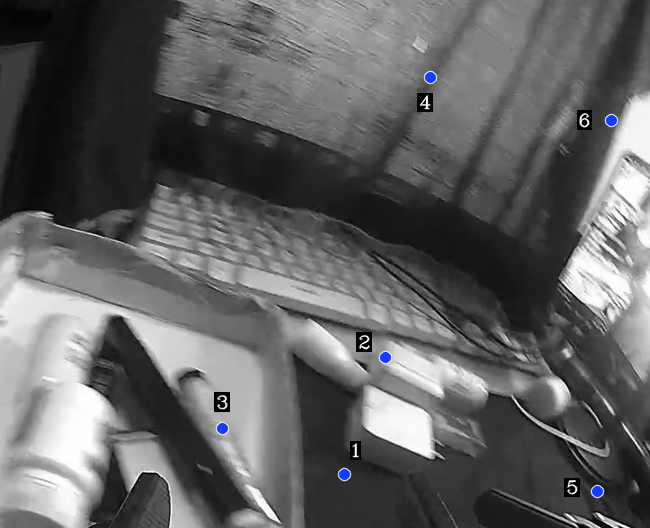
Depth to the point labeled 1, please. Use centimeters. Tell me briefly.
The camera is 23.8 cm from the point labeled 1.
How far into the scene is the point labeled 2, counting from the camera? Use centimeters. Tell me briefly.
About 29.5 cm.
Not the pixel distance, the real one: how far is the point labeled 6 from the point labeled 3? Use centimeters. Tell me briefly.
Around 41.6 cm.
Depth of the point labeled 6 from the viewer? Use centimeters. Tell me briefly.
Roughly 35.0 cm from the viewpoint.
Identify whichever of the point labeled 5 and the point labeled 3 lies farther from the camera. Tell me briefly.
The point labeled 5 is the more distant one.
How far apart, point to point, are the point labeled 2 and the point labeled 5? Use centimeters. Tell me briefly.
Somewhere around 26.8 cm.
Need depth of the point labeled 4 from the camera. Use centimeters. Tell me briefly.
35.7 cm, roughly.
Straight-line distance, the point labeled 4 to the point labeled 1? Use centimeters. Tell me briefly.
It comes to 31.4 cm.
